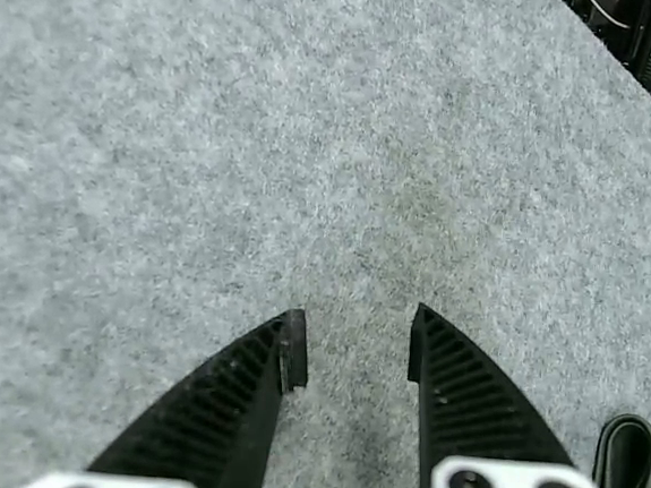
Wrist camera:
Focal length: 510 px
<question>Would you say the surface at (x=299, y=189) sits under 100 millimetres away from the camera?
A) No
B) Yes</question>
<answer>A</answer>
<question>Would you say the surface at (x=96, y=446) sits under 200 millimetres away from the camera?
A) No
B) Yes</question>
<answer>B</answer>
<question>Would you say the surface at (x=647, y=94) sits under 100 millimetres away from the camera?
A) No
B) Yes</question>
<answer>A</answer>
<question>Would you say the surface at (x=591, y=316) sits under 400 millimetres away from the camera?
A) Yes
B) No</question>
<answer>A</answer>
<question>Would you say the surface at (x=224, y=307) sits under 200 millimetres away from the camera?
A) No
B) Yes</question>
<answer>B</answer>
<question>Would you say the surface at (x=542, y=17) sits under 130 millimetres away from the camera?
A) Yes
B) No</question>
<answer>B</answer>
